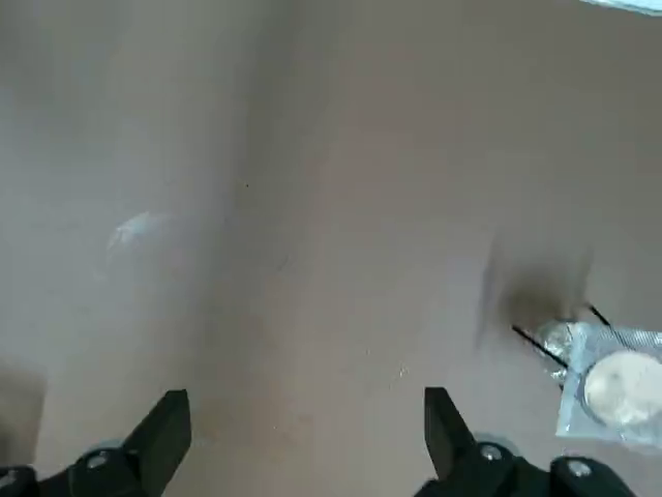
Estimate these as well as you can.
which farther the surface at (298, 412) vs the surface at (485, 87) ... The surface at (298, 412)
the surface at (427, 418) z-depth ... 13.4 cm
depth reading for the surface at (368, 114) ... 50.4 cm
